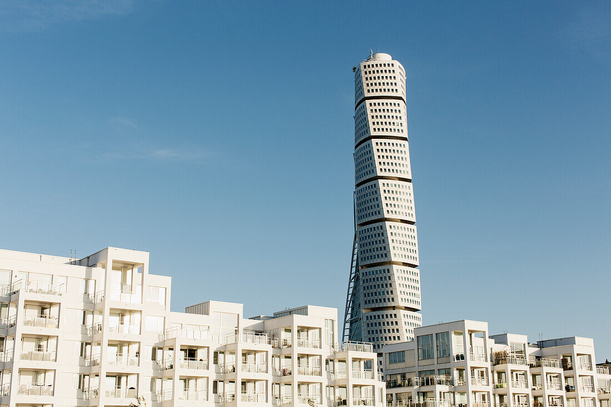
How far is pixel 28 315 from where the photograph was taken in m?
67.8

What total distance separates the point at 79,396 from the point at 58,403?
7.11 feet

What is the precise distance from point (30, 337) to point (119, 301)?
29.3 ft

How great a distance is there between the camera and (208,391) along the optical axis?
248ft

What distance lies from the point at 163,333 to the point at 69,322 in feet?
33.1

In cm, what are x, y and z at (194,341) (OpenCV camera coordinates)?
(-1147, 1432, 7519)

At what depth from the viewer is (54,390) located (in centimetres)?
6644

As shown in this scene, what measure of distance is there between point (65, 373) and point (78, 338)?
3480mm

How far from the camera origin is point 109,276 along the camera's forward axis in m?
71.7

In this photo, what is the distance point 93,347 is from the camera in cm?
7038

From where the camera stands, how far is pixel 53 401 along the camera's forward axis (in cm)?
6594

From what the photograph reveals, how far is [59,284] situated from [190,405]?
58.1 feet

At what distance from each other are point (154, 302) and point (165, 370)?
7.31 metres

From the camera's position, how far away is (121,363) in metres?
70.4

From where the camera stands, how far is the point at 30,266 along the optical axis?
70250mm

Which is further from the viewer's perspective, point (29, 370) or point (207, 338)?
point (207, 338)

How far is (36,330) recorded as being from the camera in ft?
219

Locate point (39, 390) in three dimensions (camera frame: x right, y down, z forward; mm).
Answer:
(-24040, 16931, 65688)

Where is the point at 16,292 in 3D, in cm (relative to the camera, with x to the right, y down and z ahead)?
(-2670, 827, 6719)

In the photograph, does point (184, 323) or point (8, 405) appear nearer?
point (8, 405)
